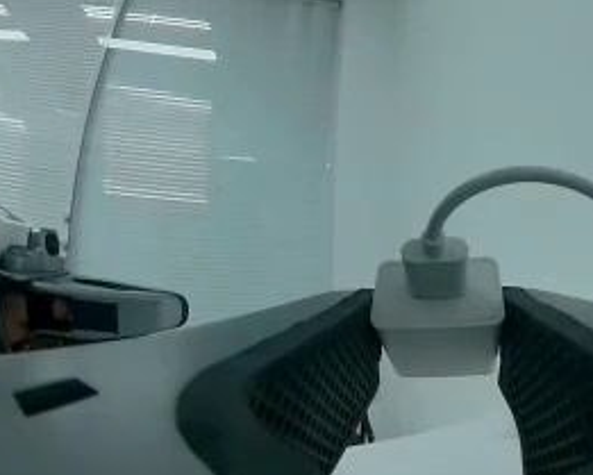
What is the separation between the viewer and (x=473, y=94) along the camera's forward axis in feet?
2.492

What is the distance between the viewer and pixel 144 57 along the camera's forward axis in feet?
5.132

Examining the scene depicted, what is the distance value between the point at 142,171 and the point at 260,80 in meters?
0.656

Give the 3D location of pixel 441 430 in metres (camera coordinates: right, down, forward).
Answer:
(0.278, 0.448, 0.724)

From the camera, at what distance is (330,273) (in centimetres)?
156.7

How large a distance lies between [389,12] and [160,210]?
147.9cm

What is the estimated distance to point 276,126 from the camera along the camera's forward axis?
1558 mm

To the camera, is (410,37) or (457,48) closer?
(457,48)

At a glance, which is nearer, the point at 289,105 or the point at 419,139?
the point at 419,139

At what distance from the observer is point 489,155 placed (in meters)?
0.704

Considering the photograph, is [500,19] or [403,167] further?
[403,167]

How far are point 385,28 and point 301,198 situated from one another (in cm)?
98.2

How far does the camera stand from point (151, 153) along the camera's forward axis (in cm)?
156.7

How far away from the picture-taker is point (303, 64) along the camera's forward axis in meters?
1.556

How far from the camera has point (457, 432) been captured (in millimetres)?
702

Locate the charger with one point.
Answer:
(437, 317)

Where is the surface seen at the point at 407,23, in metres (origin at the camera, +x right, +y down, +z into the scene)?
(0.452, -0.968, 1.317)

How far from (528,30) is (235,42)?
55.65 inches
